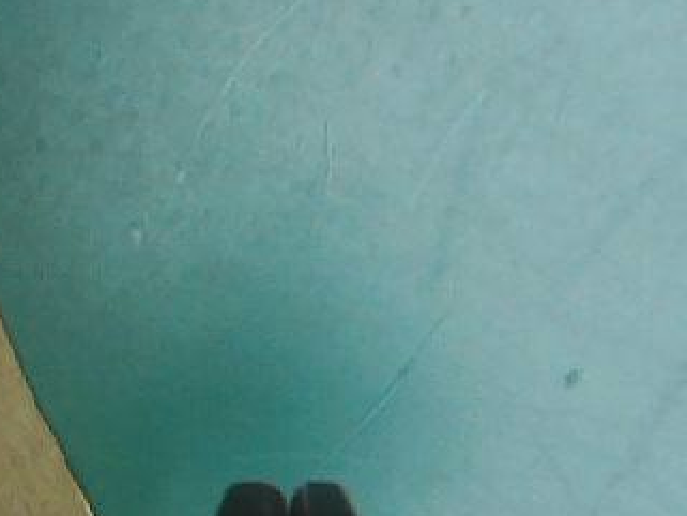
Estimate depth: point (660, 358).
23.9 cm

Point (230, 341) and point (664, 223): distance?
9.9 cm

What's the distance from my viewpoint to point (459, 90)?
23.5 cm

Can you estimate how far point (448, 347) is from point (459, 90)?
5.6 cm

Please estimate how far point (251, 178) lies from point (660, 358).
9.8 cm

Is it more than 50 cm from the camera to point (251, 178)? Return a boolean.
false

